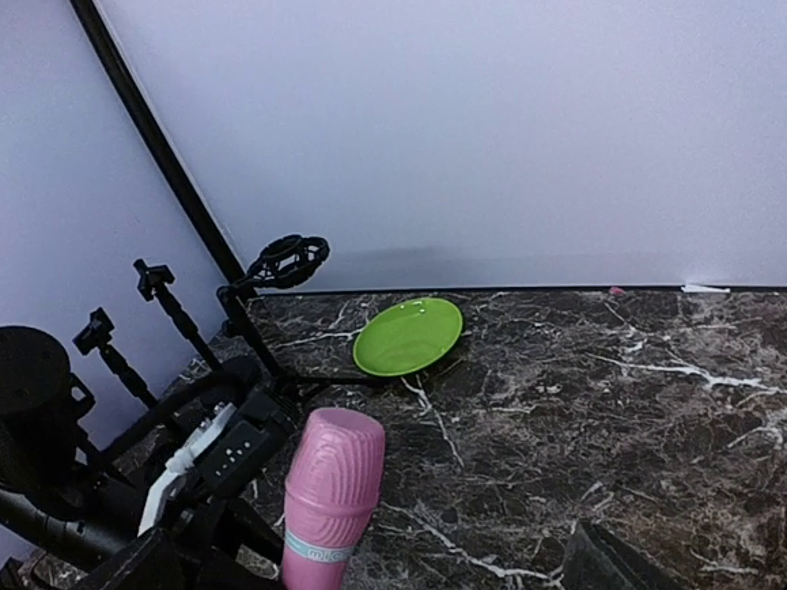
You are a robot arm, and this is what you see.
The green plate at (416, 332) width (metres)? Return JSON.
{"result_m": 0.148}
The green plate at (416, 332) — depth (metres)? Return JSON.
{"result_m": 0.625}
